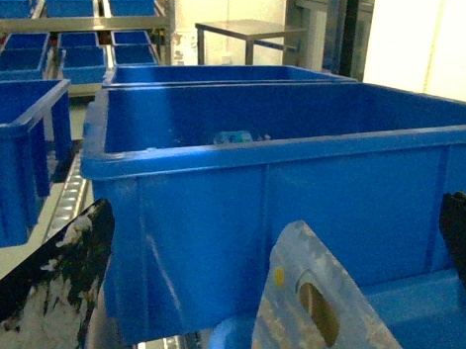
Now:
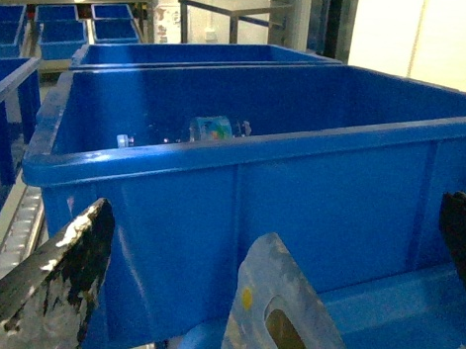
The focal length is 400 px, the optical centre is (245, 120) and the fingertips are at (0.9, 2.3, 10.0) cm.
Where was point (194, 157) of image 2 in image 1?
[228, 156]
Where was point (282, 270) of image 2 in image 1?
[310, 249]
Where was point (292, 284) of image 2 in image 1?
[319, 259]
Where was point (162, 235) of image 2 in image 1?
[196, 230]
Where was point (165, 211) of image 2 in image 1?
[201, 206]
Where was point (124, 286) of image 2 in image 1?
[156, 279]
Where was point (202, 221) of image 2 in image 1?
[233, 217]
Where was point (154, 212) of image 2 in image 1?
[191, 207]
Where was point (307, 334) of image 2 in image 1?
[334, 298]
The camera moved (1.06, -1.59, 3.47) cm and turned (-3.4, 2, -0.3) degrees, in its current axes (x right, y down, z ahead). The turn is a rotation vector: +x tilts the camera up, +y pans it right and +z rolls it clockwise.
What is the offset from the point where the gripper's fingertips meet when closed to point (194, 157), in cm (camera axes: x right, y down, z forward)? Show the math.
Match in image 1: (228, 156)
Lens distortion: small
Without the rotation = (228, 156) rotated by (3.4, -2, 0.3) degrees = (214, 132)
Shift in y = 132 − 157 = -25 px
Pixels from centre = 132 − 120 = 12 px
Depth = (focal length × move down − pixels from centre × move ahead) ÷ shift = (400 × (-1.59) − 12 × 3.47) ÷ (-25) = (-636 − 41.64) ÷ (-25) = -677.64 ÷ (-25) = 27.1 cm
Right of the camera = (x − centre x) × depth ÷ focal length = (194 − 245) × 27.1 ÷ 400 = -3.5 cm
Down from the camera = (y − centre y) × depth ÷ focal length = (157 − 120) × 27.1 ÷ 400 = 2.5 cm
Offset = (right, down, depth) − fingertips = (-3.5, 2.5, 27.1) − (0.9, 2.3, 10.0) = (-4.4, 0.2, 17.1) cm
Is that point where the fingertips would close? no
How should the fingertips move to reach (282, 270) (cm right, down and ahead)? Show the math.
Match in image 1: (310, 249)
Lens distortion: small
Without the rotation = (310, 249) rotated by (3.4, -2, 0.3) degrees = (294, 223)
Shift in y = 223 − 270 = -47 px
Pixels from centre = 223 − 120 = 103 px
Depth = (focal length × move down − pixels from centre × move ahead) ÷ shift = (400 × (-1.59) − 103 × 3.47) ÷ (-47) = (-636 − 357.41) ÷ (-47) = -993.41 ÷ (-47) = 21.1 cm
Right of the camera = (x − centre x) × depth ÷ focal length = (282 − 245) × 21.1 ÷ 400 = 2.0 cm
Down from the camera = (y − centre y) × depth ÷ focal length = (270 − 120) × 21.1 ÷ 400 = 7.9 cm
Offset = (right, down, depth) − fingertips = (2.0, 7.9, 21.1) − (0.9, 2.3, 10.0) = (1.1, 5.6, 11.1) cm
Is that point where the fingertips would close? no
